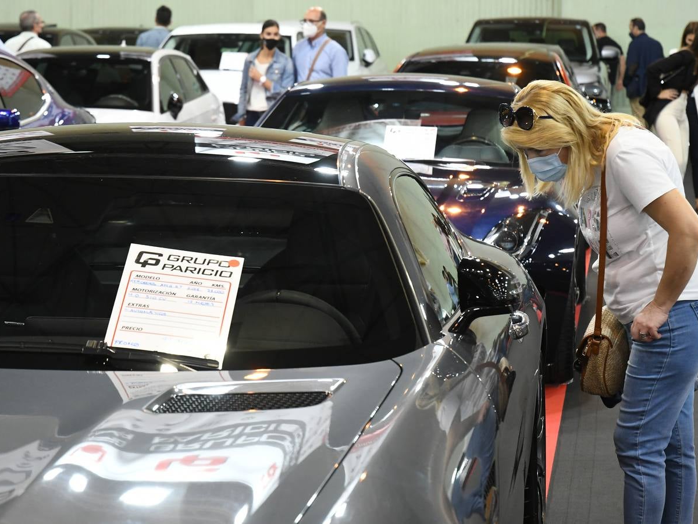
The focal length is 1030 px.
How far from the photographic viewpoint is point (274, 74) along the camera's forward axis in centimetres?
1013

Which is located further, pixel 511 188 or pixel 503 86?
pixel 503 86

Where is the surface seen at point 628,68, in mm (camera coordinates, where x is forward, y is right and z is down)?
(15013, 4062, -2803)

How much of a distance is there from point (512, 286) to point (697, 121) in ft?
26.7

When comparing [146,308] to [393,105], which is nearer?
[146,308]

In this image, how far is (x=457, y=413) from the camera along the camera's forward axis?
7.21 feet

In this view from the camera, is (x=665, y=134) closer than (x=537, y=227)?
No

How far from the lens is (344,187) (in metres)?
2.65

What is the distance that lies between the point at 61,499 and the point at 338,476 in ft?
1.57

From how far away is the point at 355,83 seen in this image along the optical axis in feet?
20.3

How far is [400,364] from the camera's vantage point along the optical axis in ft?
7.55

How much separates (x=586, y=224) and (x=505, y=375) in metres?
0.66

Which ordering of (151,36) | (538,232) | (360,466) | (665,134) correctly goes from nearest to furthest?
1. (360,466)
2. (538,232)
3. (665,134)
4. (151,36)

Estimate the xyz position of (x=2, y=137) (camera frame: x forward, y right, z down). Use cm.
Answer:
(298, -100, -36)

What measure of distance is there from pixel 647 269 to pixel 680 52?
7.32 meters

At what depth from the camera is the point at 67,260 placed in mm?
2695

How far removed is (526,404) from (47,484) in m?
1.49

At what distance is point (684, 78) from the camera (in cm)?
964

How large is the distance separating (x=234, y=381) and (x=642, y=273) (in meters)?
1.30

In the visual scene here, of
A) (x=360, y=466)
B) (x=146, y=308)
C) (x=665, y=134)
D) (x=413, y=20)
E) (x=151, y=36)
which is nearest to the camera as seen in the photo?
(x=360, y=466)

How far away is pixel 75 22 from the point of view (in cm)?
2184

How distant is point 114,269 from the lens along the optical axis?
2736mm

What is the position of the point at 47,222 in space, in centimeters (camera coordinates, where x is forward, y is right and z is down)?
(272, -79, -10)
